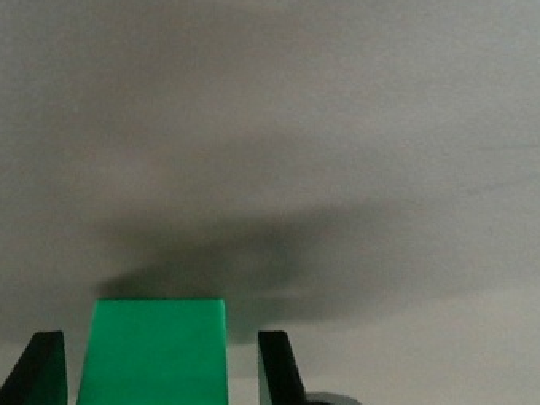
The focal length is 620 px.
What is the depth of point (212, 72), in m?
0.137
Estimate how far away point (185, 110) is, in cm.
14.2
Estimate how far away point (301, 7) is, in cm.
12.9
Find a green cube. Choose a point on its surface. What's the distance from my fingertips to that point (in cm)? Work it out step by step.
Where the fingertips would meet: at (160, 361), depth ≈ 16.4 cm
Green cube: at (153, 401), depth ≈ 14.5 cm
Forward = object depth − fingertip depth = 14.5 − 16.4 = -1.9 cm
Right of the fingertips ≈ -0.1 cm
Down from the fingertips ≈ 0.3 cm
Straight-line distance = √(forward² + right² + down²) = √((-1.9)² + (-0.1)² + 0.3²) = 1.9 cm
